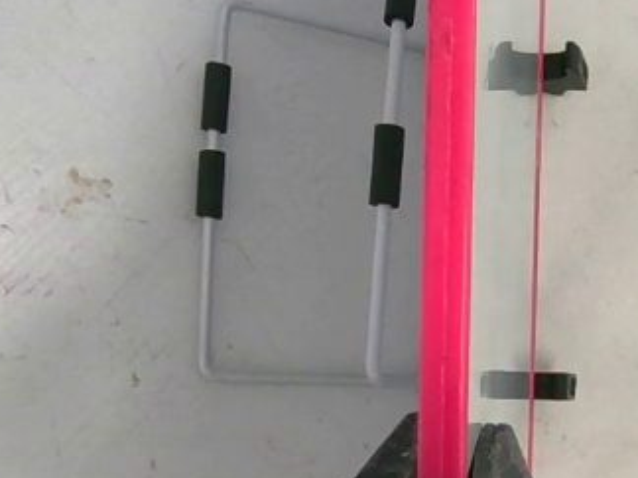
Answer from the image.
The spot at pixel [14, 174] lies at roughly 34 cm from the camera.
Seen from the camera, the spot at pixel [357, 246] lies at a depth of 38 cm.
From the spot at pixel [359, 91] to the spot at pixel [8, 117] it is 14 cm.
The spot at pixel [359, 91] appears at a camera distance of 39 cm.
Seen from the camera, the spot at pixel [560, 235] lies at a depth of 42 cm.
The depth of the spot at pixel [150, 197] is 35 cm.
